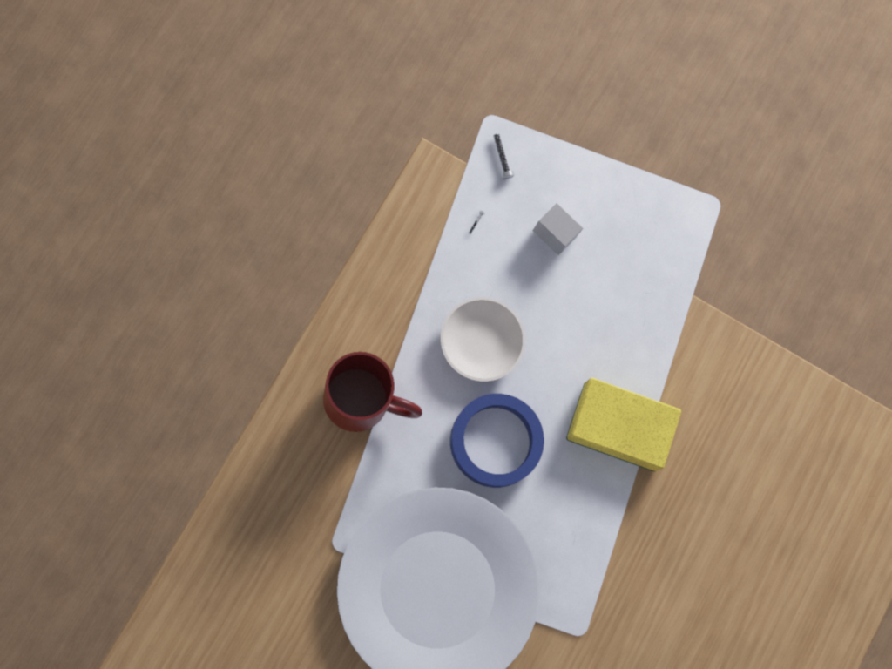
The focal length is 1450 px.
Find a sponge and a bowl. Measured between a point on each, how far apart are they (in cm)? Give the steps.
Sponge: pixel (624, 424), depth: about 158.9 cm
Bowl: pixel (483, 339), depth: about 162.1 cm
Difference in the image plane: about 18.0 cm
Depth difference = 162.1 - 158.9 = 3.2 cm
Total distance = sqrt(difference in the image plane^2 + depth difference^2) = sqrt(18.0^2 + 3.2^2) = 18.3 cm
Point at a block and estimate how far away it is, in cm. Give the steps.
Position in the image: (557, 228)
Edges: (543, 215), (571, 242)
Apparent size = sqrt((571 - 543)^2 + (242 - 215)^2) = 39 px
Physical size: about 4.3 cm
Depth = focal length * physical size / apparent size = 1450 * 4.3 / 39 = 159.9 cm
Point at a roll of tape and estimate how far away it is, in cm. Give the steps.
Position in the image: (529, 423)
Edges: (463, 474), (530, 407)
Apparent size = sqrt((530 - 463)^2 + (474 - 407)^2) = 95 px
Physical size: about 10.4 cm
Depth = focal length * physical size / apparent size = 1450 * 10.4 / 95 = 158.7 cm
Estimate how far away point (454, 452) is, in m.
1.57
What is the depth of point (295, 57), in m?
2.61
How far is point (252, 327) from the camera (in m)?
2.50
